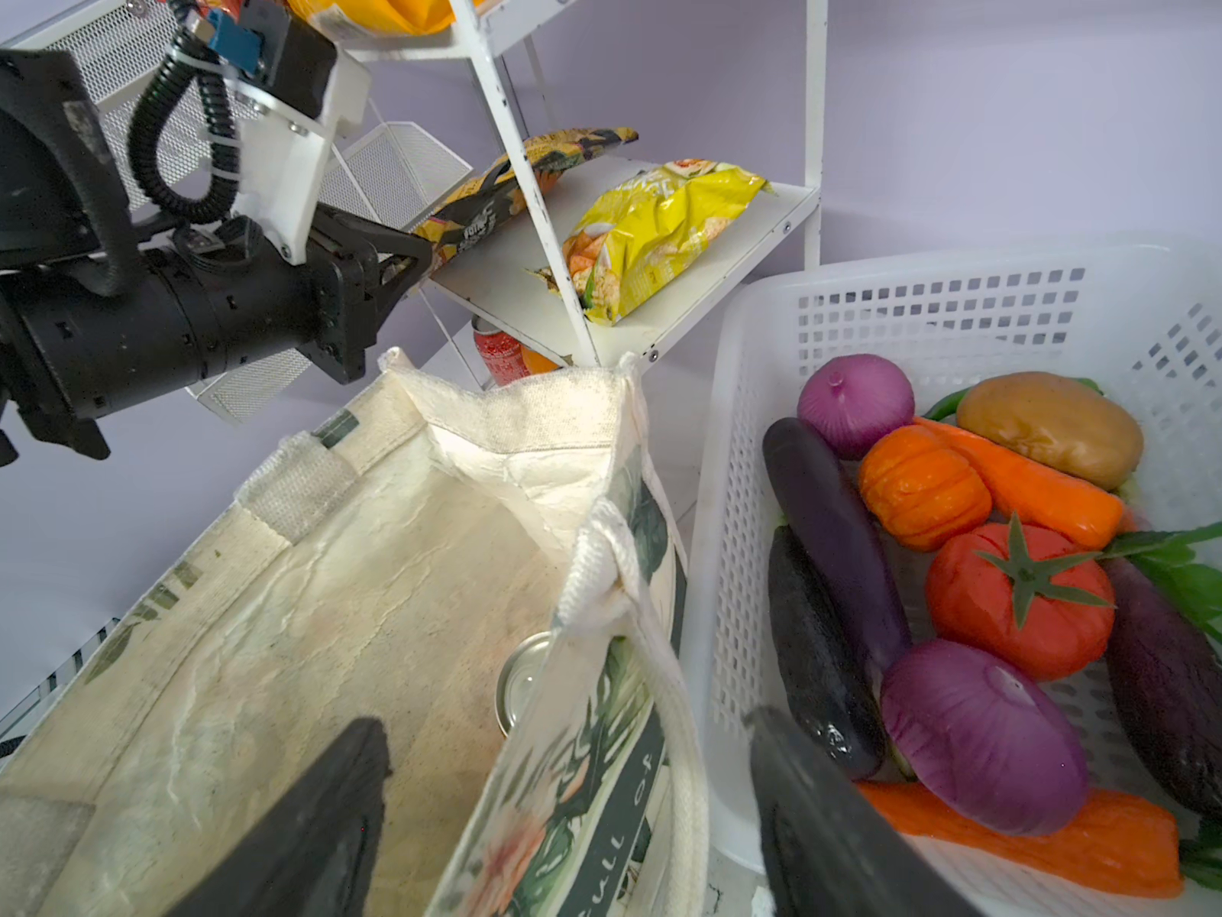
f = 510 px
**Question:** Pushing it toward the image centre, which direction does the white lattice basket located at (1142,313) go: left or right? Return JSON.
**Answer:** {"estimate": "left"}

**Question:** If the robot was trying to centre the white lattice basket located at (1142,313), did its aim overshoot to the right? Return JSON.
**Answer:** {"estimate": "no"}

